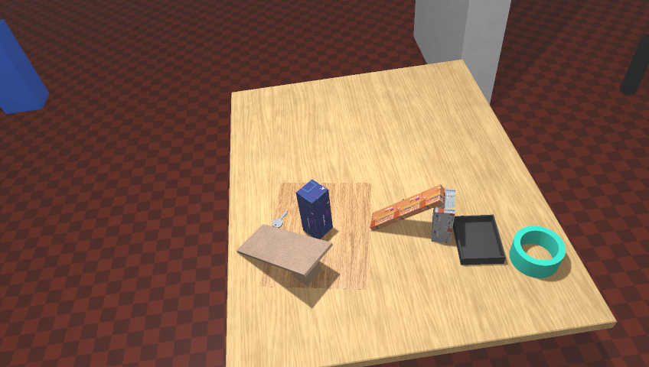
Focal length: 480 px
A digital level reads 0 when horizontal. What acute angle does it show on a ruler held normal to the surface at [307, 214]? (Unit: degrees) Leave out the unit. 0
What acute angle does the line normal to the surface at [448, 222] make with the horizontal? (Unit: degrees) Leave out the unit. 0
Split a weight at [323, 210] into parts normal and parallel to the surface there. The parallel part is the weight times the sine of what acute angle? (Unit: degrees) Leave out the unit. 90
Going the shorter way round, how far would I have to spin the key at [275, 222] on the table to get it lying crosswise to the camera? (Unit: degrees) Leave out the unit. 59
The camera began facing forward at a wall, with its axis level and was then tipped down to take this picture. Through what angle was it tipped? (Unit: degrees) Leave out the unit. 47
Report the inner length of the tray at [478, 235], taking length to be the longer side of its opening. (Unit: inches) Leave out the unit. 4.4
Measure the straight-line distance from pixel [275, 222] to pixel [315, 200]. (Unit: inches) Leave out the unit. 7.1
